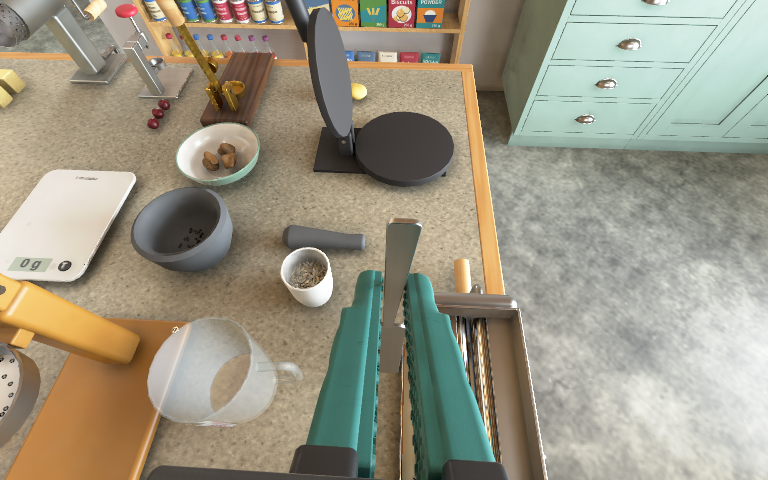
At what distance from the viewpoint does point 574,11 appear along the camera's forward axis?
4.444 ft

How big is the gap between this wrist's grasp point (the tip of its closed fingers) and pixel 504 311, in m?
0.233

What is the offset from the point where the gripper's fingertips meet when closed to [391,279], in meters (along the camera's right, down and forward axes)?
(-0.001, -0.006, -0.021)

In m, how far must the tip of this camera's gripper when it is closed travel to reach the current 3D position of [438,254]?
0.405

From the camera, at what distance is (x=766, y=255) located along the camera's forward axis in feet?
5.243

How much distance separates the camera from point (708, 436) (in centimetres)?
121.7

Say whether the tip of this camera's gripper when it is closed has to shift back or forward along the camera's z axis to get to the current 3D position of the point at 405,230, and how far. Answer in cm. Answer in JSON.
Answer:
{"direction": "back", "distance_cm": 5.2}

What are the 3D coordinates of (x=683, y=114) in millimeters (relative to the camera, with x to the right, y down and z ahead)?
(1491, -625, 1728)

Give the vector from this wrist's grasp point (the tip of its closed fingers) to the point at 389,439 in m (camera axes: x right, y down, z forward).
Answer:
(0.002, 0.222, 0.259)

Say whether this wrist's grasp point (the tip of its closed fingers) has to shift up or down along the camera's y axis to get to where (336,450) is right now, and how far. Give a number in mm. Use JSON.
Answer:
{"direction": "down", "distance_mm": 18}

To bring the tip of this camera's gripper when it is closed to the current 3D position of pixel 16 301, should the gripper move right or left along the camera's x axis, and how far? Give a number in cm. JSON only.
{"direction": "left", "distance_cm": 33.7}

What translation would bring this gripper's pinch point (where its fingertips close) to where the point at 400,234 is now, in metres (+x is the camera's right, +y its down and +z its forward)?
(0.001, -0.025, -0.050)

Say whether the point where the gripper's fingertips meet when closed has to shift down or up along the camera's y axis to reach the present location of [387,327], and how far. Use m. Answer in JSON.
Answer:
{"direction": "down", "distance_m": 0.027}

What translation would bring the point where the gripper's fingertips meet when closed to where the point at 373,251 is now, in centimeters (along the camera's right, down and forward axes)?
(-2.1, -0.4, 39.9)

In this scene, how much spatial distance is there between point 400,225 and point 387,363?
185 mm

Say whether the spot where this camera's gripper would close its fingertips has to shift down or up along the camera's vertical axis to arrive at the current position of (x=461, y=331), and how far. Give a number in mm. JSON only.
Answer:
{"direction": "down", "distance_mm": 76}

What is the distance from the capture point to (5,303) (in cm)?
30.2

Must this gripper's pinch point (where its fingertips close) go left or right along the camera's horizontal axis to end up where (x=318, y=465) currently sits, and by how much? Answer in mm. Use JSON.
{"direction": "left", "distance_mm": 17}
